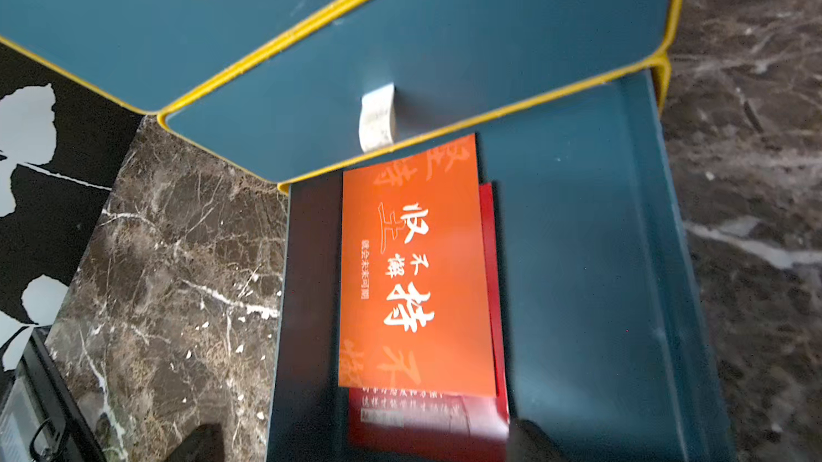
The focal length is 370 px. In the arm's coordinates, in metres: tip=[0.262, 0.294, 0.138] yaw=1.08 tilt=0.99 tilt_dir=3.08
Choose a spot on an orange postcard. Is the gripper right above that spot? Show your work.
Orange postcard: at (414, 319)
Where the gripper would land: (491, 416)
Offset right in the picture ≈ -0.038 m
Offset up in the picture ≈ 0.049 m
Picture right, in the arm's axes = (cos(yaw), sin(yaw)) = (cos(1.08), sin(1.08)) = (0.471, 0.882)
Picture up, in the arm's axes = (-sin(yaw), cos(yaw)) = (-0.882, 0.471)
Move = offset right × picture right + offset up × picture up = -0.038 × (0.471, 0.882) + 0.049 × (-0.882, 0.471) = (-0.061, -0.010) m
Goal = tip + move = (0.262, 0.294) + (-0.061, -0.010) = (0.201, 0.284) m
Distance to move = √((-0.061)² + (-0.010)²) = 0.062 m
Lined up (within 0.02 m)? 0.062 ≥ 0.02, so no
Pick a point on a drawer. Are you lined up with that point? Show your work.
Drawer: at (546, 8)
Where the gripper would land: (491, 416)
Offset right in the picture ≈ 0.062 m
Offset up in the picture ≈ 0.109 m
Picture right, in the arm's axes = (cos(yaw), sin(yaw)) = (cos(1.08), sin(1.08)) = (0.471, 0.882)
Picture up, in the arm's axes = (-sin(yaw), cos(yaw)) = (-0.882, 0.471)
Move = offset right × picture right + offset up × picture up = 0.062 × (0.471, 0.882) + 0.109 × (-0.882, 0.471) = (-0.067, 0.106) m
Goal = tip + move = (0.262, 0.294) + (-0.067, 0.106) = (0.195, 0.400) m
Distance to move = √((-0.067)² + 0.106²) = 0.125 m
Lined up (within 0.02 m)? 0.125 ≥ 0.02, so no
